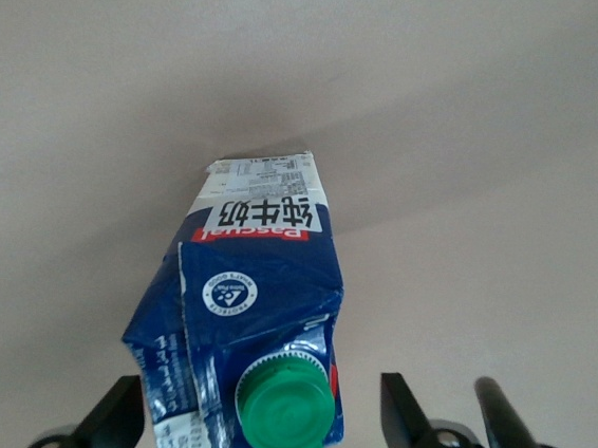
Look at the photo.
Let me know the depth of pixel (449, 180).
Answer: The distance between the camera and pixel (449, 180) comes out to 32.1 centimetres.
So how far away from us is pixel (226, 183) in this picture?
Answer: From the viewpoint of this photo, pixel (226, 183) is 23.9 centimetres away.
If you measured from the camera, would pixel (534, 159) or pixel (426, 30) be closer?
Answer: Between pixel (534, 159) and pixel (426, 30), the one more in the foreground is pixel (426, 30).
Find the distance between pixel (585, 58) and pixel (32, 80).
Answer: The actual distance between pixel (585, 58) and pixel (32, 80) is close to 37.9 centimetres.
What is the distance between the camera and pixel (585, 58)?
Answer: The estimated depth of pixel (585, 58) from the camera is 29.1 centimetres.
Find the distance between pixel (32, 80) and the camera.
Answer: From where the picture was taken, pixel (32, 80) is about 26.6 centimetres away.
